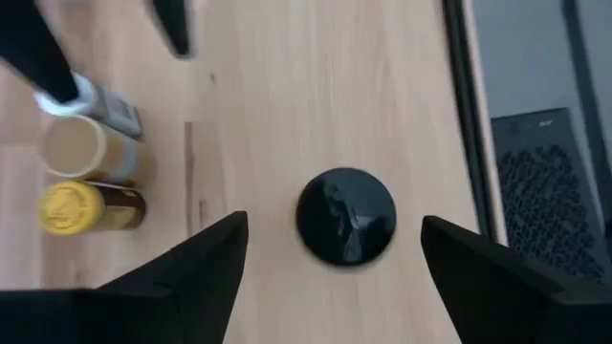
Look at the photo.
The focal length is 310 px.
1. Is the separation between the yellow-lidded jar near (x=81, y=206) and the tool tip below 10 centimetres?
no
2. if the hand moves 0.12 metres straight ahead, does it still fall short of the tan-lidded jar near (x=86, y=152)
yes
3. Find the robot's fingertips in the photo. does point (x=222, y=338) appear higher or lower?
lower
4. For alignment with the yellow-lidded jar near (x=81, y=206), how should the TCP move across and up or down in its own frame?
left 21.1 centimetres; down 6.6 centimetres
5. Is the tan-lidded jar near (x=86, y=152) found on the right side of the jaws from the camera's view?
no
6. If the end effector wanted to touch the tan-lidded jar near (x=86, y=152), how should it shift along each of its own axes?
left 21.1 centimetres; down 2.3 centimetres; forward 17.2 centimetres
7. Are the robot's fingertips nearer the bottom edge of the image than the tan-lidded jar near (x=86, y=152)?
yes
